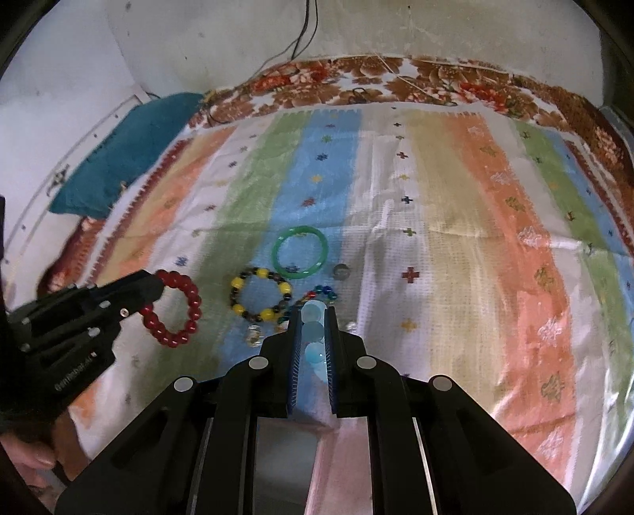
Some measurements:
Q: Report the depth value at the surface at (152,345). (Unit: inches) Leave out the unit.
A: 10.4
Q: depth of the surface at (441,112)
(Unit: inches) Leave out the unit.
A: 17.7
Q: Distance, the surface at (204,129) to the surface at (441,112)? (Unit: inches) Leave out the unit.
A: 27.6
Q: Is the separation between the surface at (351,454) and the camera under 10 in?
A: Yep.
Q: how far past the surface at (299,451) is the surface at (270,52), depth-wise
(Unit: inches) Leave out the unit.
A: 19.8
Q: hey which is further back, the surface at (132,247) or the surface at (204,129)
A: surface at (204,129)
